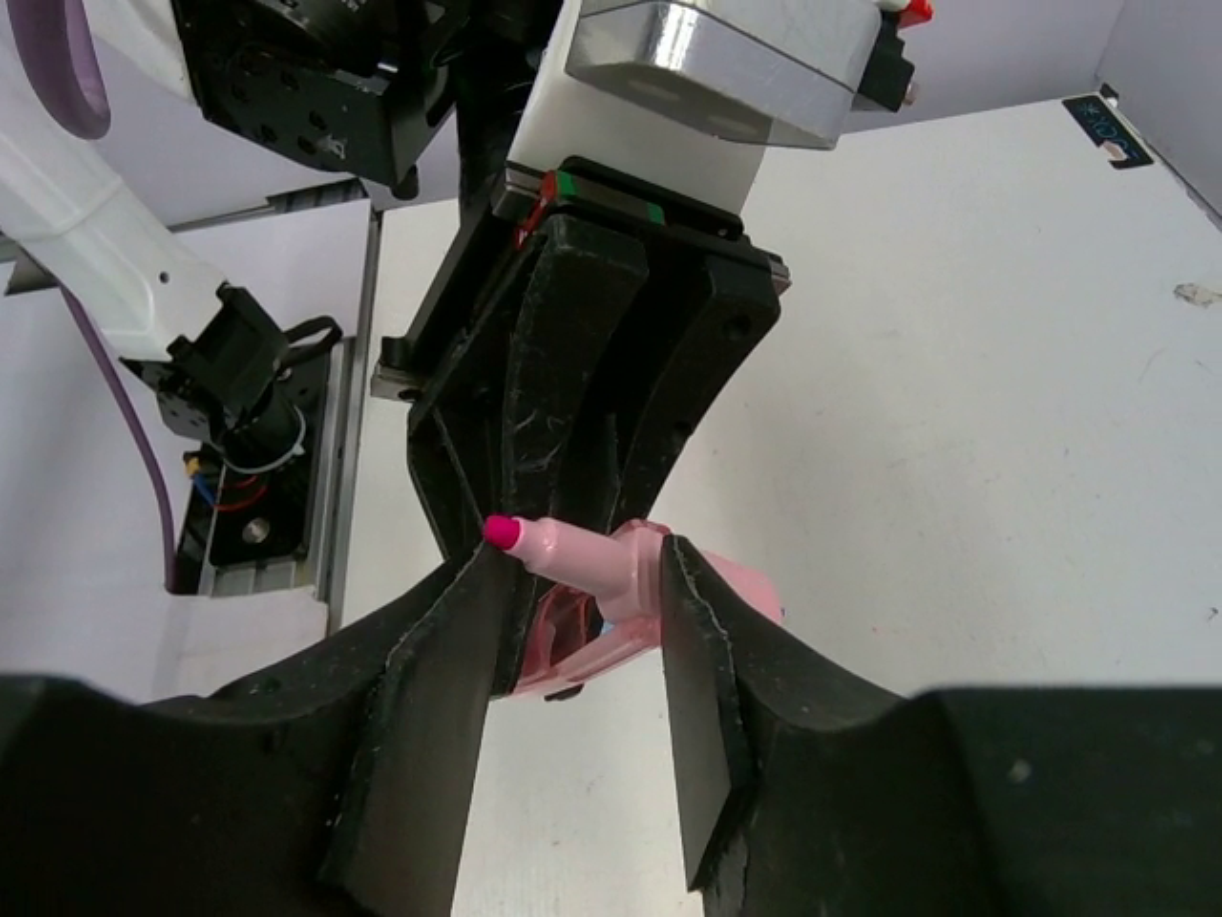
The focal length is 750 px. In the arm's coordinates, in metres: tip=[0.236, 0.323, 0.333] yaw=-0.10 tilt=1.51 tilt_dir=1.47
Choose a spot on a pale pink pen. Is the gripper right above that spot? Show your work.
Pale pink pen: at (613, 572)
Spot straight below the gripper: (595, 612)
Gap right in the picture: about 0.007 m
Gap up in the picture: about -0.005 m (measured parallel to the ground, though from here the point appears above the landing spot)
Picture right, in the arm's axes = (cos(yaw), sin(yaw)) = (cos(-0.10), sin(-0.10)) = (0.995, -0.100)
Picture up, in the arm's axes = (-sin(yaw), cos(yaw)) = (0.100, 0.995)
Move = gap right * picture right + gap up * picture up = 0.007 * (0.995, -0.100) + (-0.005) * (0.100, 0.995) = (0.006, -0.006) m
New position = tip + move = (0.236, 0.323) + (0.006, -0.006) = (0.242, 0.317) m
Length of the move = sqrt(0.006^2 + (-0.006)^2) = 0.008 m
Lined up (within 0.02 m)? 0.008 < 0.02, so yes
